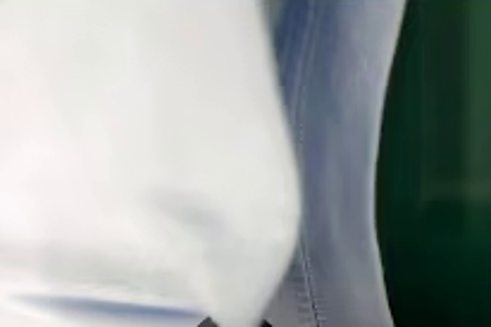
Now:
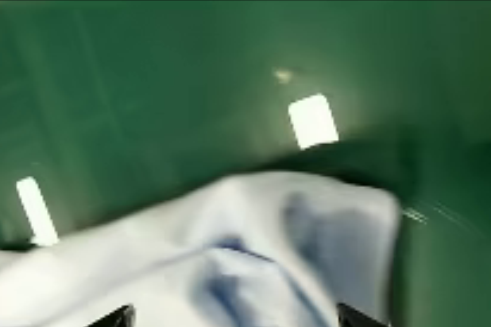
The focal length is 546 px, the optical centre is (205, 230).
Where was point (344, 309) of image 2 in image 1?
on the gripper
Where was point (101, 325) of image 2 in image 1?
on the gripper
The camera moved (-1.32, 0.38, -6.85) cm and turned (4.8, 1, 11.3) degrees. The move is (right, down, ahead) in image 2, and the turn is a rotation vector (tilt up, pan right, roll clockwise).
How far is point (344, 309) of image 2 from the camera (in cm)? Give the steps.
Same point in image 1: it moves with the camera, so can't triangulate
Depth ≈ 16.1 cm
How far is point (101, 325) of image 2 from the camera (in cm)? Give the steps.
Same point in image 1: it moves with the camera, so can't triangulate
Depth ≈ 14.8 cm
